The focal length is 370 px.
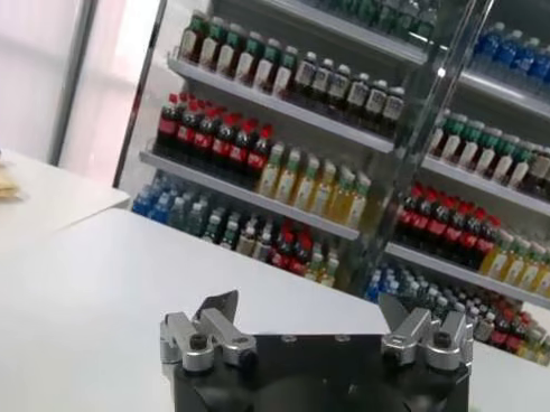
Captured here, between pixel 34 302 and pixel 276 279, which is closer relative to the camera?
pixel 34 302

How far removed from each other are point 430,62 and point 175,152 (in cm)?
100.9

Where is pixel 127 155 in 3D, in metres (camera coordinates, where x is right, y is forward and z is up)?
(-0.550, 1.392, 0.189)

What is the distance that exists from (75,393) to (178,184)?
1.45 meters

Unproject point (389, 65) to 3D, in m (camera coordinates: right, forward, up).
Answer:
(0.477, 1.528, 0.584)

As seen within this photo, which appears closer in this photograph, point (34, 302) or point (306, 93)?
point (34, 302)

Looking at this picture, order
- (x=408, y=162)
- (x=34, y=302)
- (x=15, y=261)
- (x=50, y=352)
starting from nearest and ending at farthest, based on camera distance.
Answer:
(x=50, y=352)
(x=34, y=302)
(x=15, y=261)
(x=408, y=162)

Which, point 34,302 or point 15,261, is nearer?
point 34,302

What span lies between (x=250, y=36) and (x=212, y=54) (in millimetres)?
156

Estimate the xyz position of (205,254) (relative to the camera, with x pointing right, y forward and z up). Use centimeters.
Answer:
(-10.8, 58.1, -7.6)

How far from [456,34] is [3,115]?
2216 mm

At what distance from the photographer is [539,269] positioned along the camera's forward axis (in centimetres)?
145.1

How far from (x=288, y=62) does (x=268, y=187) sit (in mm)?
474

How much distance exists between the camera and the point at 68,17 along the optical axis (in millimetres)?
1918

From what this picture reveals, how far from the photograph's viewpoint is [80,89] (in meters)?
2.07

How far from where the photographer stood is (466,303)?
5.091 ft

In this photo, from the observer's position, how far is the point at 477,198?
1710mm

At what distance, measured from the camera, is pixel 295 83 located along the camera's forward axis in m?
1.39

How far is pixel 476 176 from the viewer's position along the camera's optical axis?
139.1 centimetres

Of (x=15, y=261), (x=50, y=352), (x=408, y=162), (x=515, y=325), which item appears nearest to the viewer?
(x=50, y=352)

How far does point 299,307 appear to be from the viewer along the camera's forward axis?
0.53 metres

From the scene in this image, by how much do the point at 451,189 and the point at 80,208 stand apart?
1.59 m

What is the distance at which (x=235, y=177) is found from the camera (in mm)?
1447
